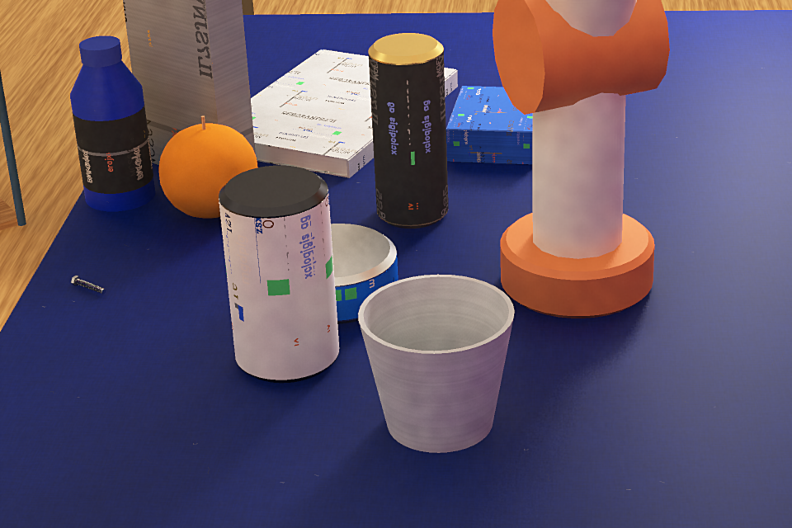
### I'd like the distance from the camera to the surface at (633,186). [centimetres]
about 123.7 centimetres

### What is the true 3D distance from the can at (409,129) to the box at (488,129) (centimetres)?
about 13.7 centimetres

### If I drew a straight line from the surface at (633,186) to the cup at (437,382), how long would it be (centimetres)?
about 38.5 centimetres

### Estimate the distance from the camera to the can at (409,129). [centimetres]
about 114.9 centimetres

